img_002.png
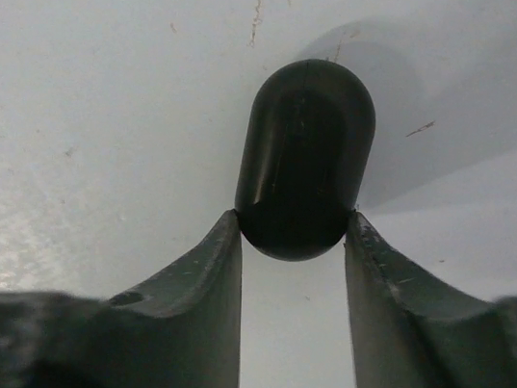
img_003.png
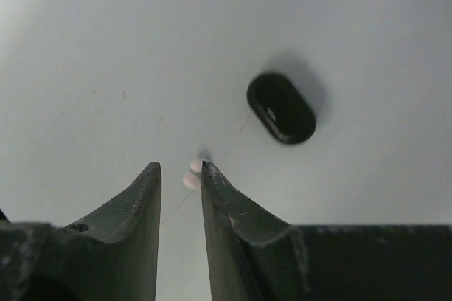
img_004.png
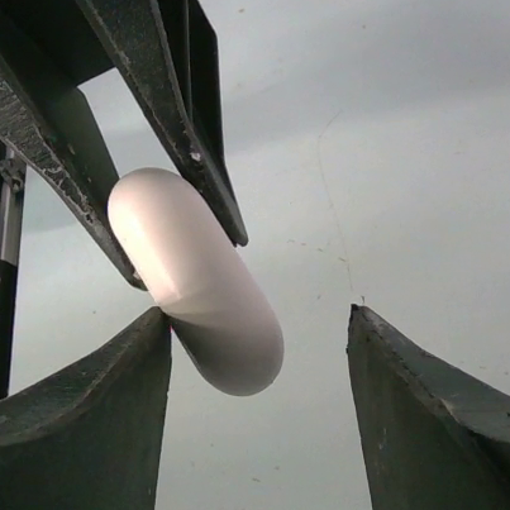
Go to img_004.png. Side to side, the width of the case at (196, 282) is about 2.4cm.
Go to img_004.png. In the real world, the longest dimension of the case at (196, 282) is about 6.7cm.
